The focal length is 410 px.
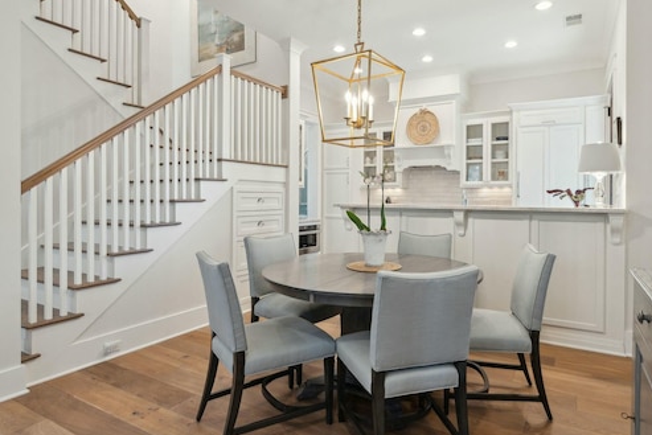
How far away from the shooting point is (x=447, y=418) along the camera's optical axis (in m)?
2.00

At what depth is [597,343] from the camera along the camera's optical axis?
2.89 metres

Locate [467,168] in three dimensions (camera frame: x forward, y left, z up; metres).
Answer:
(5.60, -1.99, 0.69)

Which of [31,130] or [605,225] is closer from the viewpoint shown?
[605,225]

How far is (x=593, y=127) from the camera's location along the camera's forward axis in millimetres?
4546

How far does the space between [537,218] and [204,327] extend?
292 cm

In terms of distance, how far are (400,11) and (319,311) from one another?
287 centimetres

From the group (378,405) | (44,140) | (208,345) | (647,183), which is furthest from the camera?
(44,140)

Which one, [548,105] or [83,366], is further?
[548,105]

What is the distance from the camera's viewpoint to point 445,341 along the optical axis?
64.4 inches

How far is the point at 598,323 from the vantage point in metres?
2.88

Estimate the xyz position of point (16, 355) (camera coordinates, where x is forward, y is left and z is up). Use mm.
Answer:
(2578, 1769, -785)

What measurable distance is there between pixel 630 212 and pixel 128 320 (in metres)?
3.71

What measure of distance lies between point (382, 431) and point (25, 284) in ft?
9.80

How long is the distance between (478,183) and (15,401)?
508 centimetres

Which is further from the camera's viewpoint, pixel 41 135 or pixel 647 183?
pixel 41 135

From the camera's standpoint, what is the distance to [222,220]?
396 cm

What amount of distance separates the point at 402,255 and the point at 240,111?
2.28m

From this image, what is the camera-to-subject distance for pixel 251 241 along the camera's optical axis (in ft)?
9.65

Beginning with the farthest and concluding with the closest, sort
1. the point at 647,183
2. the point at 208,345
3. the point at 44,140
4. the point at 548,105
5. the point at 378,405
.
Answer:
the point at 548,105, the point at 44,140, the point at 208,345, the point at 647,183, the point at 378,405

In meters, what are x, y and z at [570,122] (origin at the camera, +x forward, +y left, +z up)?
(4.68, -2.94, 1.14)

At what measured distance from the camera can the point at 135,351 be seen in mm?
3229

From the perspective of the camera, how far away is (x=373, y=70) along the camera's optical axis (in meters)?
5.66
